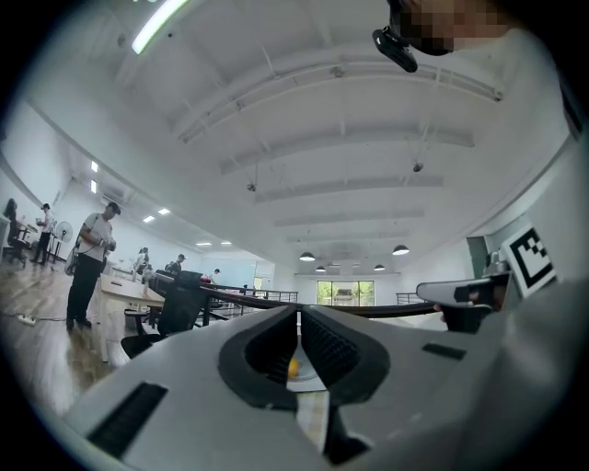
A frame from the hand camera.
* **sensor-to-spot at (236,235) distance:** 3.8 m.
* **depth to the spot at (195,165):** 2.4 m.
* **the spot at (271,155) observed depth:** 2.6 m.
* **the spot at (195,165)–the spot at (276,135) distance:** 1.8 m.
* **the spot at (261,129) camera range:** 2.1 m.
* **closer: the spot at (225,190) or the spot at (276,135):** The spot at (276,135).
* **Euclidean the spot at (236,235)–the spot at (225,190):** 1.3 m.
